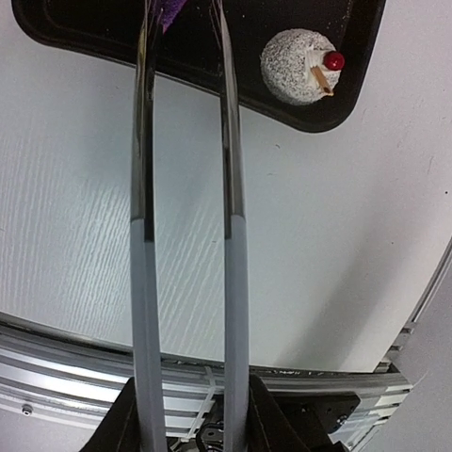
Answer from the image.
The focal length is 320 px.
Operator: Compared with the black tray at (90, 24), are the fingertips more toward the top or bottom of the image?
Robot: bottom
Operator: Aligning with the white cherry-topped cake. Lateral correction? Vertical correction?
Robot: 2.6 inches right, 3.9 inches up
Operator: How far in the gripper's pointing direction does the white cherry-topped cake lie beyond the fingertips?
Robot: ~5.6 inches
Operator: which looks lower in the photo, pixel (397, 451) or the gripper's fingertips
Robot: pixel (397, 451)
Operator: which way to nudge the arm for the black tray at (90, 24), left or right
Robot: left
